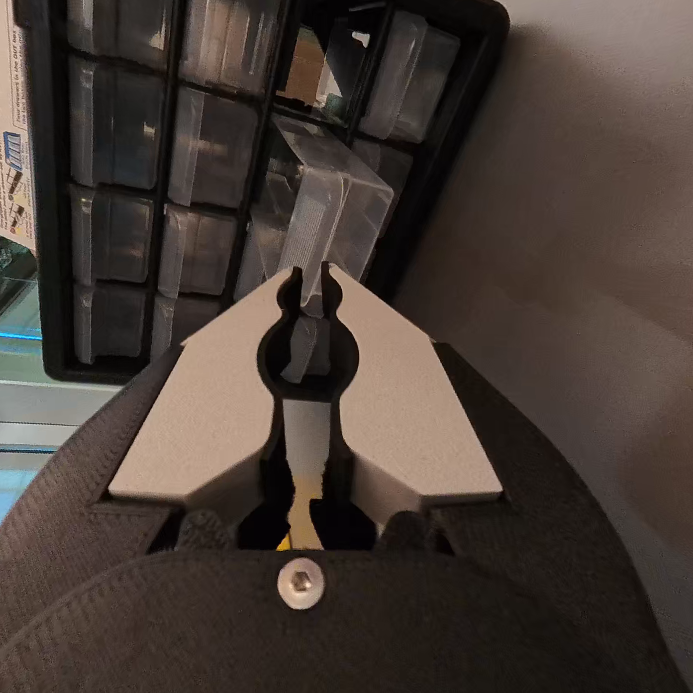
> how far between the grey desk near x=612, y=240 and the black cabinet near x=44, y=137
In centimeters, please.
23.7cm
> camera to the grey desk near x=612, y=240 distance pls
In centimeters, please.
14.1cm
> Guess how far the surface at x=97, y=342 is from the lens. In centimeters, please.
24.6cm
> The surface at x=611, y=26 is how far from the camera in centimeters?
14.5cm
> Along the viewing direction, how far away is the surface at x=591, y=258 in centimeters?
14.7cm
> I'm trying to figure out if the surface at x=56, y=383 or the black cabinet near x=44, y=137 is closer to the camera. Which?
the black cabinet near x=44, y=137
